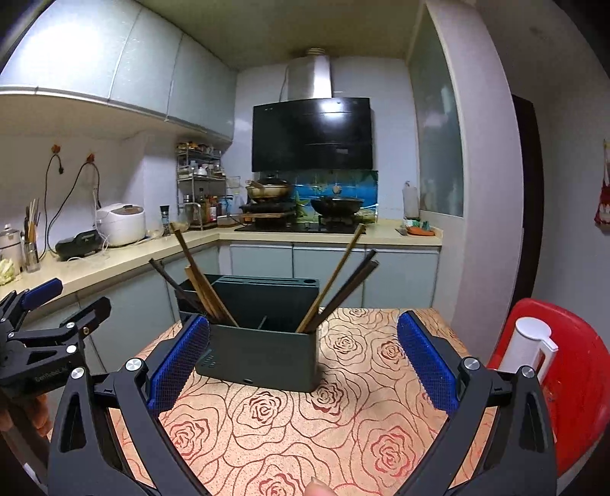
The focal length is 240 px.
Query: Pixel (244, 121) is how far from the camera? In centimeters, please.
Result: 164 cm
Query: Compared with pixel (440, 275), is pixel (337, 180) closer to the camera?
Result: no
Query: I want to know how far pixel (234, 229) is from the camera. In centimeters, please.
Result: 143 cm
